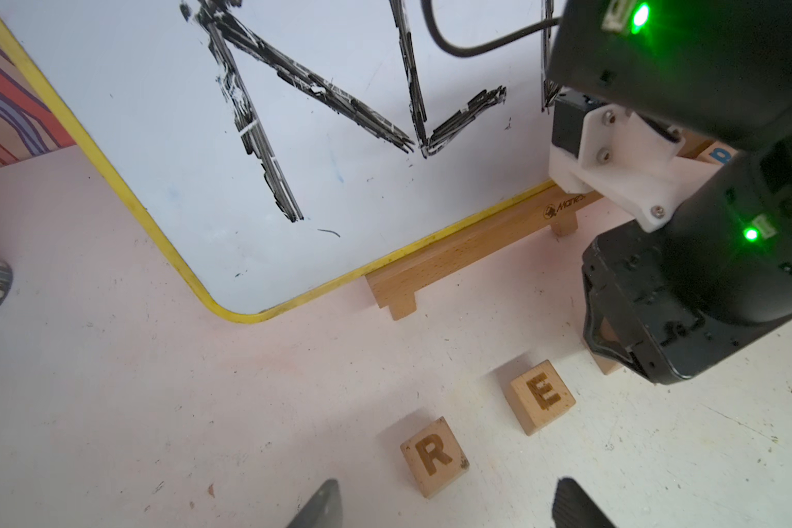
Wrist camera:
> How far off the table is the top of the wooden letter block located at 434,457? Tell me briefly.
Its top is 0.029 metres up.
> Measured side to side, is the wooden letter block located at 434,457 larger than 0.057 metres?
No
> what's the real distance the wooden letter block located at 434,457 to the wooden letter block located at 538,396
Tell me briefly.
They're about 0.069 metres apart.
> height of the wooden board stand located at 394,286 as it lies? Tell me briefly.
Its top is 0.058 metres up.
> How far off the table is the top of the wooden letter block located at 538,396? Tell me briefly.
Its top is 0.029 metres up.
